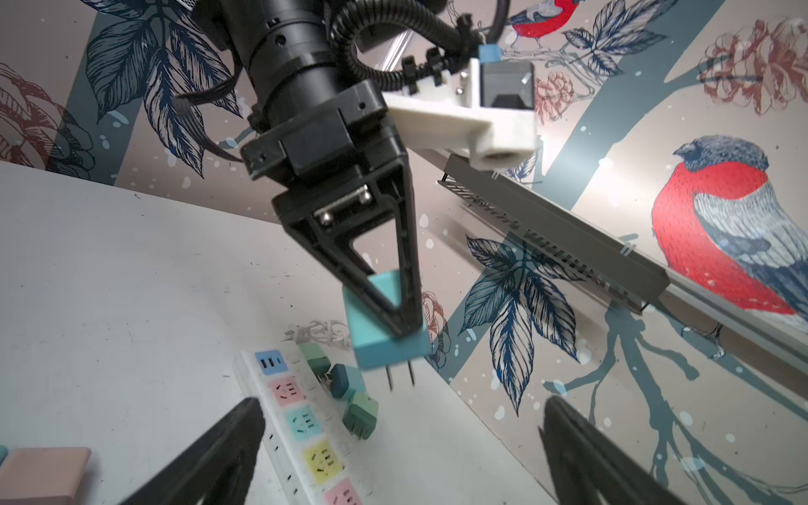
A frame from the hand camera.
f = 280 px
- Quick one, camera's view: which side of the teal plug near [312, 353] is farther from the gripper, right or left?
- Left
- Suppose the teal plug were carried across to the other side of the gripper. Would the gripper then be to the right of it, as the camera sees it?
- No
